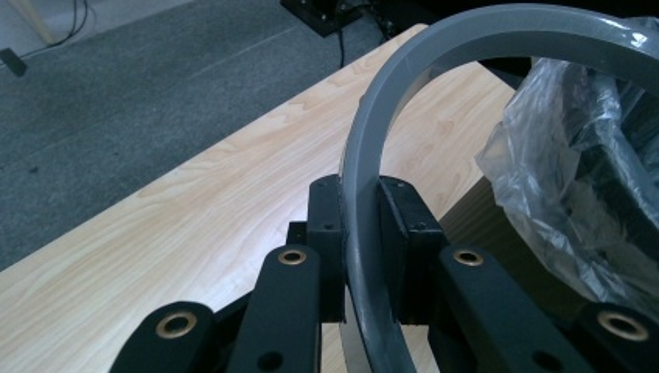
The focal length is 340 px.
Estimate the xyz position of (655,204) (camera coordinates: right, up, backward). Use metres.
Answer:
(0.150, -0.008, -0.154)

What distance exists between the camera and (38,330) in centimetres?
30.9

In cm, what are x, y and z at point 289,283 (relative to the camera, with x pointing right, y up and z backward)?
(-0.8, -1.8, -6.4)

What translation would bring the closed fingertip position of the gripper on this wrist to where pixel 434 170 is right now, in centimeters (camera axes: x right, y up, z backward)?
(14.1, 3.1, -37.2)

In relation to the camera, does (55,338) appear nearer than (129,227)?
Yes

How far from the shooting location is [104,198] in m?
1.023

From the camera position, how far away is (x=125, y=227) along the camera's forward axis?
0.367 metres

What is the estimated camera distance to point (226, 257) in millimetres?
372

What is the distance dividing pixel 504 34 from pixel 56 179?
1.265 metres

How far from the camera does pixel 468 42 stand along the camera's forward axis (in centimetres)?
13.7

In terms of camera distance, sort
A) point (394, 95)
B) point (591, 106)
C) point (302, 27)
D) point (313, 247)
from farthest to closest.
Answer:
1. point (302, 27)
2. point (591, 106)
3. point (394, 95)
4. point (313, 247)

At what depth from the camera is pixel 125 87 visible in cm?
122.8

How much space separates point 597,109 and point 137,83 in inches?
55.68

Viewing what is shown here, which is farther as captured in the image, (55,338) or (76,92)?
(76,92)

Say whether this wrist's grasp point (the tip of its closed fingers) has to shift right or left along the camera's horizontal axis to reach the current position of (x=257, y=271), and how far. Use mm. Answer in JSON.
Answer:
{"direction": "left", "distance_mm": 89}

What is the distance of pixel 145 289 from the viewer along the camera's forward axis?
342 millimetres

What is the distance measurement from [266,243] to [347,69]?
32.1 centimetres

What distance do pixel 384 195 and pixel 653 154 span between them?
20.1 cm

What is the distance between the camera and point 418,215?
0.080 metres

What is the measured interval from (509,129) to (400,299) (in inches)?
7.96

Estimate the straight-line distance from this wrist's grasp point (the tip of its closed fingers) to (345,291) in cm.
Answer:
3.4

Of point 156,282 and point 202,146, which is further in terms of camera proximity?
point 202,146

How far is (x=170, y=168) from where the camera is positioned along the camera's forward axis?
1.109m

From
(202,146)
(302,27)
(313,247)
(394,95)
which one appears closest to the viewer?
(313,247)

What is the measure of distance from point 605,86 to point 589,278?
4.16 inches

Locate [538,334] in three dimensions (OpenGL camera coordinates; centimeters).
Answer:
(3.2, -2.3, -5.1)

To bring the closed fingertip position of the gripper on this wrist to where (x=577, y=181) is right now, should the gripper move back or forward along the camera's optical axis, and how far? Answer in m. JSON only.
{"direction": "forward", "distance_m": 0.069}
